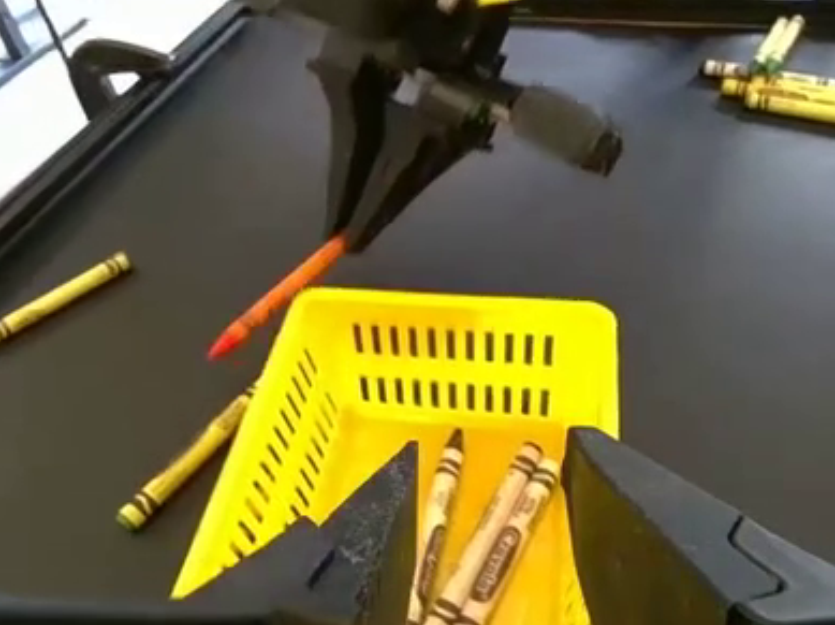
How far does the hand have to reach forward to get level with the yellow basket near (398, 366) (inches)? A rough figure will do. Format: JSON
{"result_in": 6}
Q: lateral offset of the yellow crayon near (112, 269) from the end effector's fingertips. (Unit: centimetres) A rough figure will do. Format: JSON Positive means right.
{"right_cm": -17}
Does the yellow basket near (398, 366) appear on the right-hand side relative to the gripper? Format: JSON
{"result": false}
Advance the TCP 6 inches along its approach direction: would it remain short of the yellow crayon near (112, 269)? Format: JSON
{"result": true}
